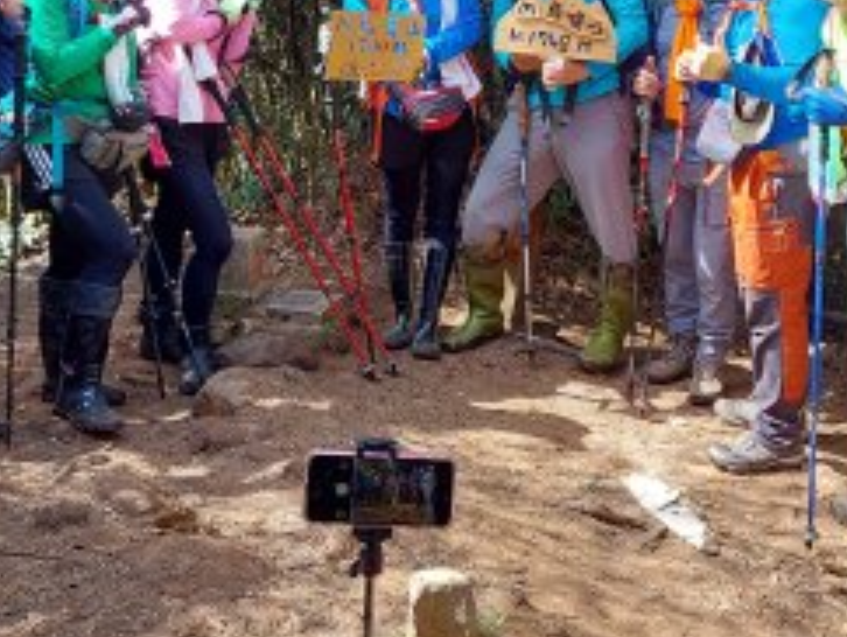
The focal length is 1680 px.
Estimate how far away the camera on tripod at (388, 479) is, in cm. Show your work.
Opposite edges: (304, 484), (454, 484)
Physical span ≈ 29.6 cm
Apparent span = 454 - 304 = 150 px
Depth = focal length · physical span / apparent span = 1680 · 29.6 / 150 = 331.5 cm
